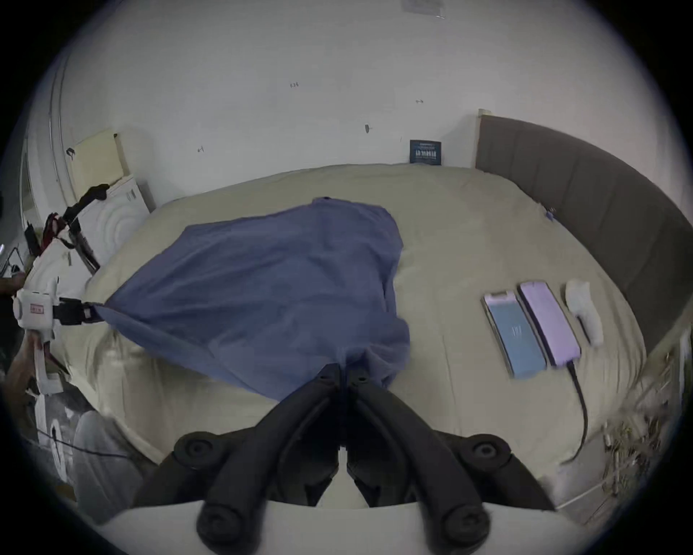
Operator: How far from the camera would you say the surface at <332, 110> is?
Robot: 790 mm
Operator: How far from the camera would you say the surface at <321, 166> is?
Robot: 997 mm
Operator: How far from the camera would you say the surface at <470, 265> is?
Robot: 325 mm
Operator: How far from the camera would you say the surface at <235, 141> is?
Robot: 869 mm
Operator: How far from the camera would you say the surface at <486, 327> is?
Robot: 241 mm
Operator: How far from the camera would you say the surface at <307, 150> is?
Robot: 937 mm
